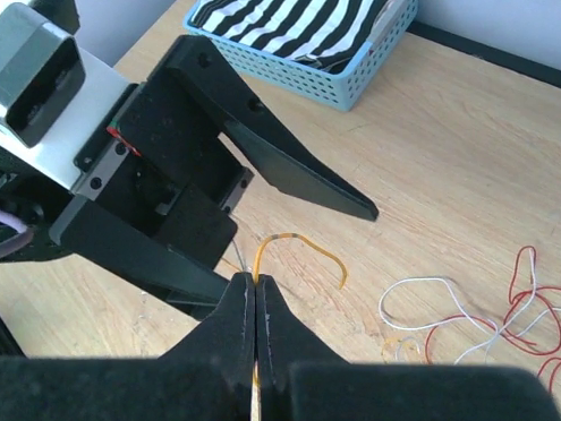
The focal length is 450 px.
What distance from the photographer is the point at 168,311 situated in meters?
0.57

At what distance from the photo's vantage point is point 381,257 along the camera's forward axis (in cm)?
51.8

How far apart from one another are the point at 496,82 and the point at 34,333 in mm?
714

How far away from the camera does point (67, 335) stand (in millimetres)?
602

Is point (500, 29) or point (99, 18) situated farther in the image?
point (99, 18)

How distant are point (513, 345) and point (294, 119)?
395 millimetres

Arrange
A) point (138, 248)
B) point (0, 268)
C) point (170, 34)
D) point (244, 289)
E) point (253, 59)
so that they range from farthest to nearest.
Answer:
point (170, 34) > point (0, 268) > point (253, 59) > point (138, 248) > point (244, 289)

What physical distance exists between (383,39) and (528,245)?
0.31 metres

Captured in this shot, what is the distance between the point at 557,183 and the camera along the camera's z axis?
1.618 ft

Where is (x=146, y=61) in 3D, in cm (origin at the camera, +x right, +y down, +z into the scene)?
(-23.9, -26.5, 79.7)

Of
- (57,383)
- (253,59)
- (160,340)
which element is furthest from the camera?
(253,59)

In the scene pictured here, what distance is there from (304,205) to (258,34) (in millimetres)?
252

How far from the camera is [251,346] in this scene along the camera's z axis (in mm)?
85

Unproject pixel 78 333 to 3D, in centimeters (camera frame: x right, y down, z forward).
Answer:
(-27.9, 17.0, 59.8)

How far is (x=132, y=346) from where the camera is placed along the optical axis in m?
0.56

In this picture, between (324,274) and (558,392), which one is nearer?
(558,392)

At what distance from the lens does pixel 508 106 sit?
55.0cm

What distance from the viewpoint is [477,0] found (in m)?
0.58

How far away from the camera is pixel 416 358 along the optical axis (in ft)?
1.51

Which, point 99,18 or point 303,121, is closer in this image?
point 303,121

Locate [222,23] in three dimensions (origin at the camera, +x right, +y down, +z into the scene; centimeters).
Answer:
(-8.5, -27.3, 65.7)

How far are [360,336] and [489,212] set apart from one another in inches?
7.87

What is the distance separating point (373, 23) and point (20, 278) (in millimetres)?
635
